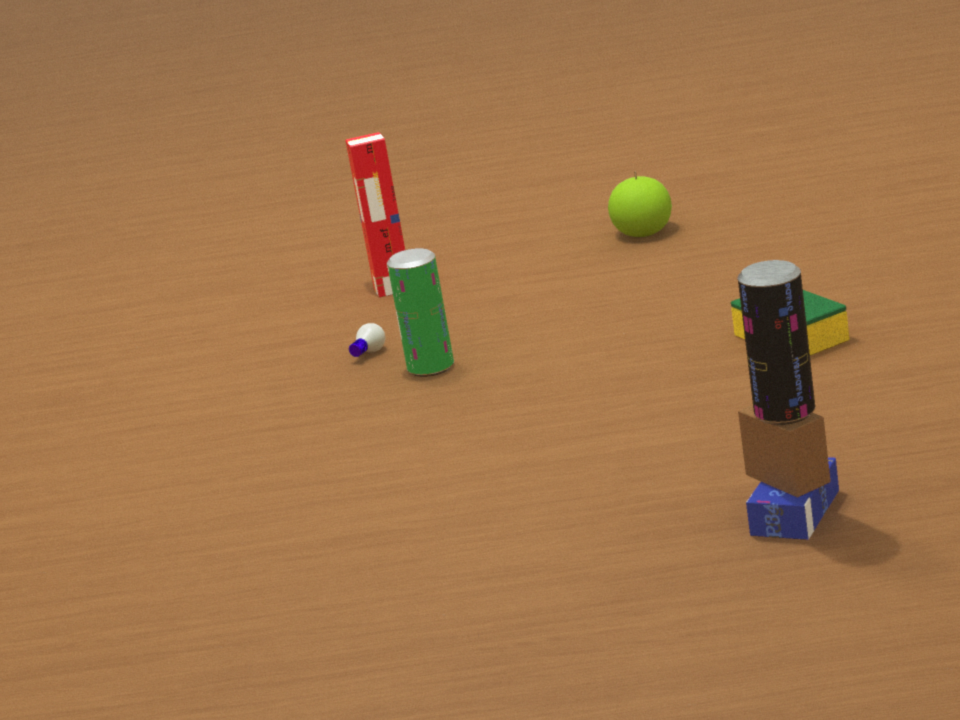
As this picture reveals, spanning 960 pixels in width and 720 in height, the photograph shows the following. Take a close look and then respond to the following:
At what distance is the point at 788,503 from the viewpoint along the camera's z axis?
5.689 feet

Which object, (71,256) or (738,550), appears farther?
(71,256)

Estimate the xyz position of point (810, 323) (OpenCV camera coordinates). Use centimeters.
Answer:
(34.2, -3.8, 209.3)

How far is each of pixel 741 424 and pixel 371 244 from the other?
80.1cm

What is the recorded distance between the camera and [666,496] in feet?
6.099

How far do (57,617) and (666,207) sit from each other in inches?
39.72

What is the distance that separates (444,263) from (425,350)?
0.378 metres

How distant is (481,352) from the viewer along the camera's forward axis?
2265mm

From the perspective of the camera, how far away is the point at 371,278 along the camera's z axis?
2.560 meters

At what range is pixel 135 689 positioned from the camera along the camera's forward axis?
5.534 ft

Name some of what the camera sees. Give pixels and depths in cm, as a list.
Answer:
- can (776,342): 169.7 cm
- bulb (367,340): 229.5 cm

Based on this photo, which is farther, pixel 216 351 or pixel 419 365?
pixel 216 351

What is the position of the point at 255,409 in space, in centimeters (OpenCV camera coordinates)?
(-24.6, 5.4, 221.6)

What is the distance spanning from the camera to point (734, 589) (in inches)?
66.14

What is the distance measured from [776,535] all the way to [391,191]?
86.2cm

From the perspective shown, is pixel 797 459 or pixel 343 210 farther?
pixel 343 210

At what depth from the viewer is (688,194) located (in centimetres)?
266.7

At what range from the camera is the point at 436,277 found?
2.193 meters
